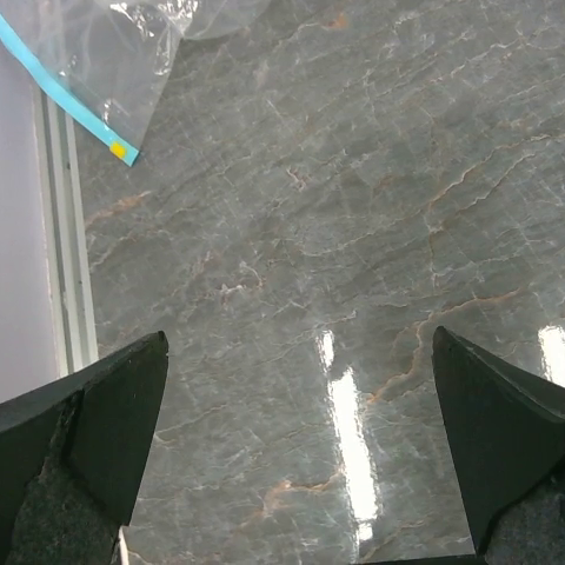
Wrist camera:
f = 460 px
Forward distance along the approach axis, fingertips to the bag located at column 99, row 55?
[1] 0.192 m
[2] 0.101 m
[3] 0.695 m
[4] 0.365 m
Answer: 4
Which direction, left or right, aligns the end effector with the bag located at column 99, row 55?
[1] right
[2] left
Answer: 2
